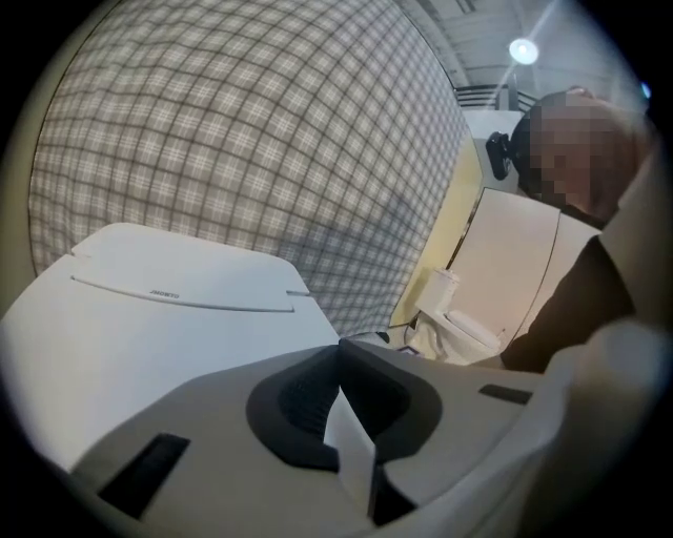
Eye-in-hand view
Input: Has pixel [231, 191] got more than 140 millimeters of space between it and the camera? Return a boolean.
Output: True
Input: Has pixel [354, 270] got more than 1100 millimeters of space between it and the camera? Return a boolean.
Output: False
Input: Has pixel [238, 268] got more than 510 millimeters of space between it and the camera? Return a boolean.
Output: False
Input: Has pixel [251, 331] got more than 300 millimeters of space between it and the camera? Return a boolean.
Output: False
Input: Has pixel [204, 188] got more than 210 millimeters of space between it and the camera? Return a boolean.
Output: True
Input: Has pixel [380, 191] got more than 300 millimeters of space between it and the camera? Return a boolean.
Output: True
